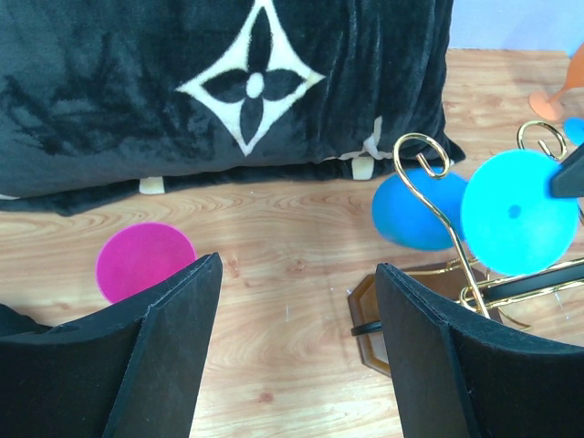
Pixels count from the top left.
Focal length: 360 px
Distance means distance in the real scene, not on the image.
(1) Between pixel <349, 187> and pixel <374, 57>, what's the distance?
Solution: 22.8cm
(2) Need to know the nearer one: the counter seen at <302, 237> or pixel <374, 57>.
Solution: pixel <374, 57>
(3) Tell me whether pixel <349, 187> is closer to the camera than pixel <126, 122>.
Solution: no
